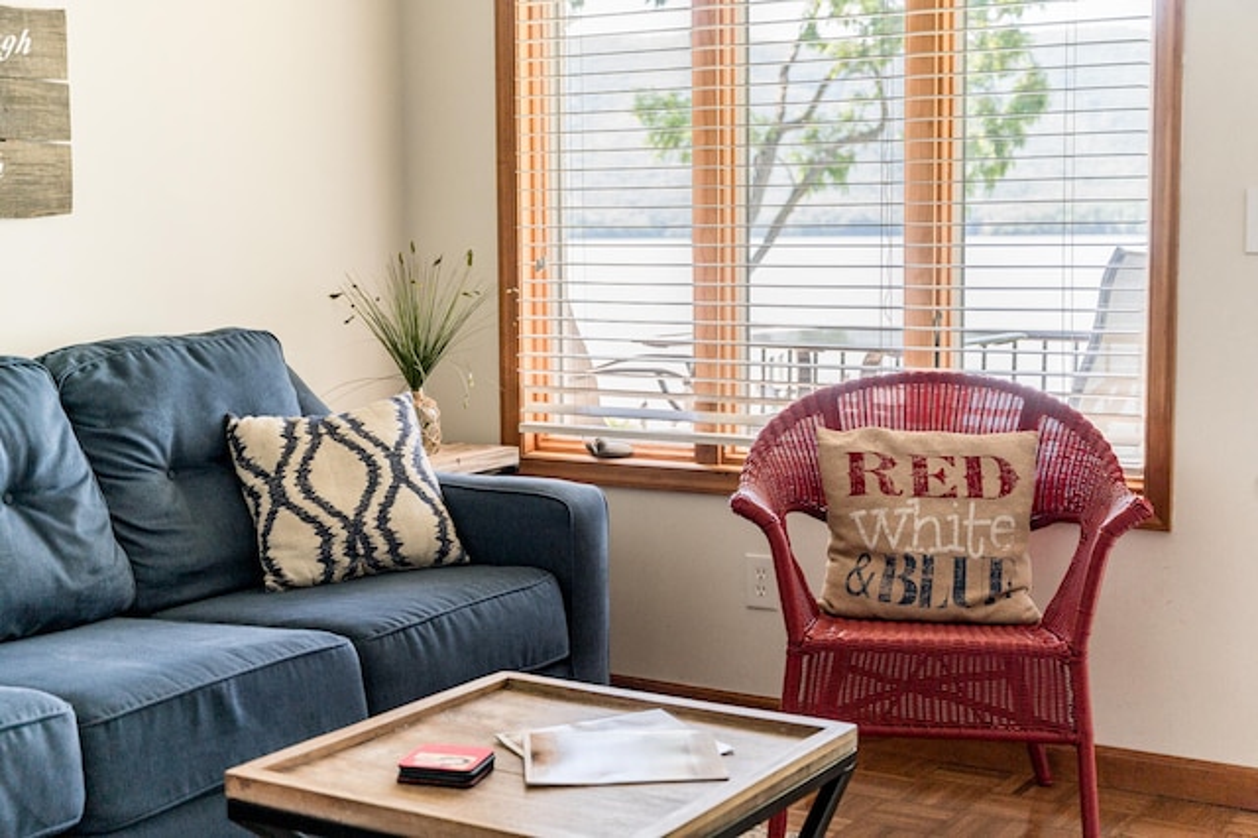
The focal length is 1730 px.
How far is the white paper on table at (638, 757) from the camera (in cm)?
227.1
